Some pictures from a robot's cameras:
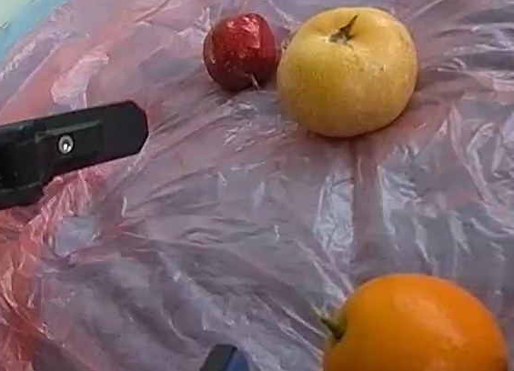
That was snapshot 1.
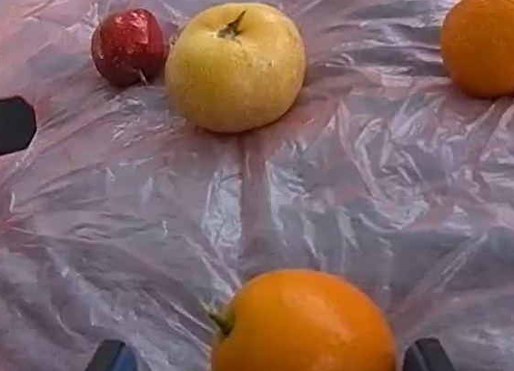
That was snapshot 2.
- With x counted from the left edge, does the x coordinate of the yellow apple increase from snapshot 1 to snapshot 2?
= no
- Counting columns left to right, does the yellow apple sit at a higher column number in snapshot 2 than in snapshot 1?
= no
